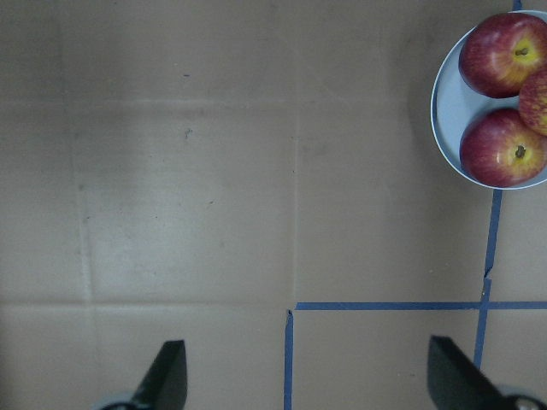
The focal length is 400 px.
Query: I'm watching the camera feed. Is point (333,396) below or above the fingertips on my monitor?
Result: Below.
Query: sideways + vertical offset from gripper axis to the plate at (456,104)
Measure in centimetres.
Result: 18.2 centimetres to the right, 13.9 centimetres up.
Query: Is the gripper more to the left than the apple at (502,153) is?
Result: Yes.
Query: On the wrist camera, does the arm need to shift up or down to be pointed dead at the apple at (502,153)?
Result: Up.
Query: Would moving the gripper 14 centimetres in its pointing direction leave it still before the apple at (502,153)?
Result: Yes.
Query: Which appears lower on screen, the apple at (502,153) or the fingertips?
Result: The fingertips.
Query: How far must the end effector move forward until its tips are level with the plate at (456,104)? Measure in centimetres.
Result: ~28.7 centimetres.
